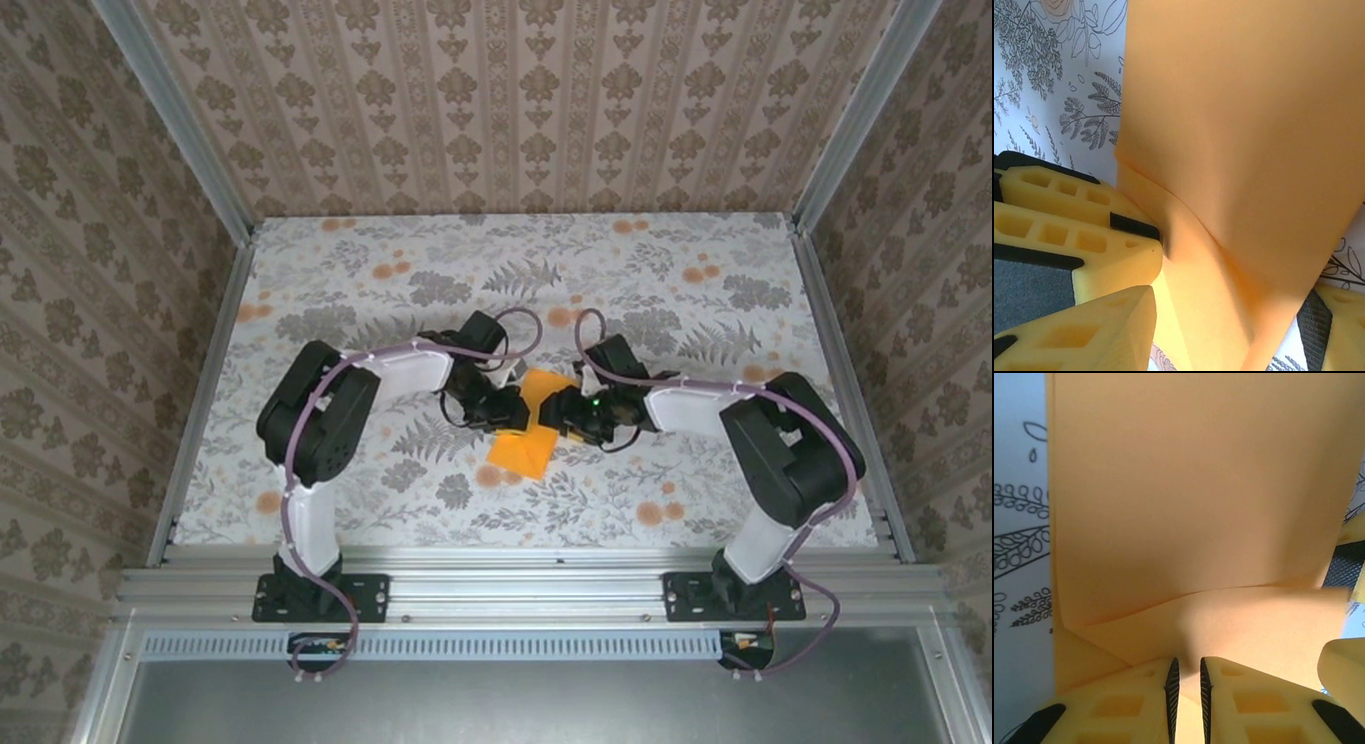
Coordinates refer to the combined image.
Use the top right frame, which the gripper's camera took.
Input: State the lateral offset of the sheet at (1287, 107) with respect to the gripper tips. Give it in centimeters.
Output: Around 1.4 centimeters to the right.
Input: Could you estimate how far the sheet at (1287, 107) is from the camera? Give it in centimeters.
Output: Approximately 7.7 centimeters.
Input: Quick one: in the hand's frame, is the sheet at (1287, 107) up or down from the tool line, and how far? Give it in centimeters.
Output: Just 5.5 centimeters up.
